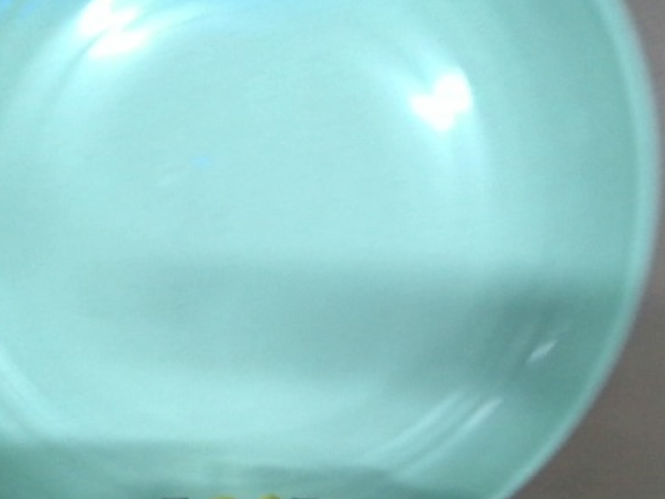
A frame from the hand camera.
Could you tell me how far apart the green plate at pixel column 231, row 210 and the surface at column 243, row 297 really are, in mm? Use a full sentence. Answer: distance from the green plate at pixel column 231, row 210 to the surface at column 243, row 297 is roughly 24mm
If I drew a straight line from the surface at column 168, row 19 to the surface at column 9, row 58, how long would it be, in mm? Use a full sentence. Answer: The vector from the surface at column 168, row 19 to the surface at column 9, row 58 has a length of 40mm.
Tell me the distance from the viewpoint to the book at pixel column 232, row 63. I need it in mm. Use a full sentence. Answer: I can't see the book here.
